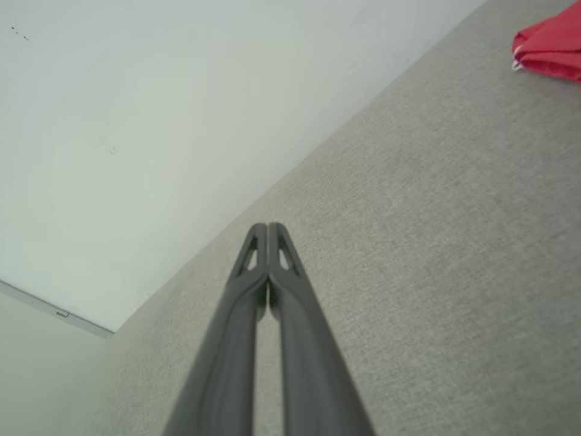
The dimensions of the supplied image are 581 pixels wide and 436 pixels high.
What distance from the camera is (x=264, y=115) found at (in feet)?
1.921

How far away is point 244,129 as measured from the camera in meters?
0.597

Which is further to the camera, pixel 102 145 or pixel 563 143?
pixel 102 145

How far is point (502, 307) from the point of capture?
0.181m

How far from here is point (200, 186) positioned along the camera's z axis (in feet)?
2.159

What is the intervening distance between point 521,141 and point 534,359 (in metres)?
0.159

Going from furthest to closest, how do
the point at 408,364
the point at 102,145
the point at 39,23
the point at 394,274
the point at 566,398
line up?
1. the point at 102,145
2. the point at 39,23
3. the point at 394,274
4. the point at 408,364
5. the point at 566,398

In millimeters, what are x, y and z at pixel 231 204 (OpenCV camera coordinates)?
(-141, -31, 695)

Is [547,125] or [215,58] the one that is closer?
[547,125]

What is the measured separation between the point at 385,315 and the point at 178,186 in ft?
1.781

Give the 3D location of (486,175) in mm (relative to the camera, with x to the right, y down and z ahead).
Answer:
(151, -33, 240)

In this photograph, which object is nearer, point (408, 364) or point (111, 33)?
point (408, 364)

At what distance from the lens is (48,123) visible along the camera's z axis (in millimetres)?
531

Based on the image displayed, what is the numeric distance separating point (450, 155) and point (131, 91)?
0.529m

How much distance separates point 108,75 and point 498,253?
0.612 metres

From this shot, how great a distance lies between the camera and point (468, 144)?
273 mm

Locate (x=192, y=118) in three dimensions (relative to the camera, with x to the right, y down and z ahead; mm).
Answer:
(-195, -198, 572)

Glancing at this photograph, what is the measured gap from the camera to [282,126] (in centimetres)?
60.2

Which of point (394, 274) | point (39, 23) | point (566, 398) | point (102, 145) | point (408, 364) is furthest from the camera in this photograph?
point (102, 145)

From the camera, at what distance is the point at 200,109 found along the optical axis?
1.857 ft

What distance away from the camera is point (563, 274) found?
0.170m

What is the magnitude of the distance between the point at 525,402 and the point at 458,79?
313 millimetres

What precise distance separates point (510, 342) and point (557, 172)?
11.6cm
